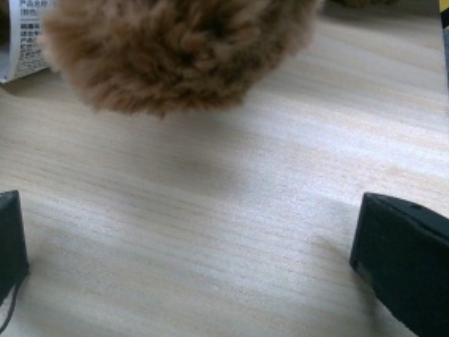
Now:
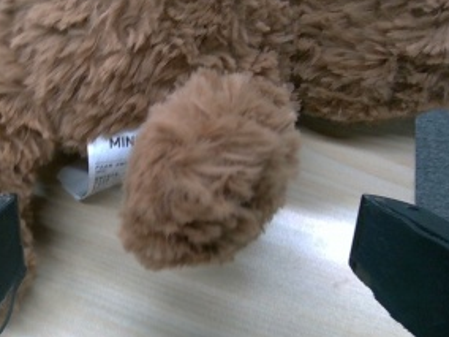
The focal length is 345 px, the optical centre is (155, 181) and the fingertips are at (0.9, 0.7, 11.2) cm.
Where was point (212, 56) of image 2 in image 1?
out of view
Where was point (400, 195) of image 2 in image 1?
[431, 82]
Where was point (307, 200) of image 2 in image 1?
[314, 87]
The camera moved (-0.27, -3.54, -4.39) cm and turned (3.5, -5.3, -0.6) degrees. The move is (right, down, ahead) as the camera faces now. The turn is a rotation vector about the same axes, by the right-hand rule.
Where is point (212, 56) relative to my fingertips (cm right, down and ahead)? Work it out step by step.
In image 1: out of view, so can't triangulate
Estimated depth: about 14.0 cm
Right of the camera = (x - centre x) * depth / focal length = (212 - 155) * 14.0 / 345 = 2.3 cm
Down from the camera = (y - centre y) * depth / focal length = (56 - 181) * 14.0 / 345 = -5.1 cm
Offset = (right, down, depth) - fingertips = (2.3, -5.1, 14.0) - (0.9, 0.7, 11.2) = (1.4, -5.8, 2.8) cm
Would the fingertips close on that exact spot? no
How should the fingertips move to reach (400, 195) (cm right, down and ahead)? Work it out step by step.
In image 1: (431, 82)
Lens distortion: small
Corrected for the turn = (431, 82) rotated by (-3.5, 5.3, 0.6) degrees = (484, 100)
Parallax in y = 100 - 195 = -95 px
Pixels from centre = 100 - 181 = -81 px
Depth = (focal length * move down - pixels from centre * move ahead) / parallax = (345 * (-3.54) - (-81) * (-4.39)) / (-95) = (-1221.3 - 355.59) / (-95) = -1576.89 / (-95) = 16.6 cm
Right of the camera = (x - centre x) * depth / focal length = (400 - 155) * 16.6 / 345 = 11.8 cm
Down from the camera = (y - centre y) * depth / focal length = (195 - 181) * 16.6 / 345 = 0.7 cm
Offset = (right, down, depth) - fingertips = (11.8, 0.7, 16.6) - (0.9, 0.7, 11.2) = (10.9, 0.0, 5.4) cm
Would the fingertips close on that exact spot? no
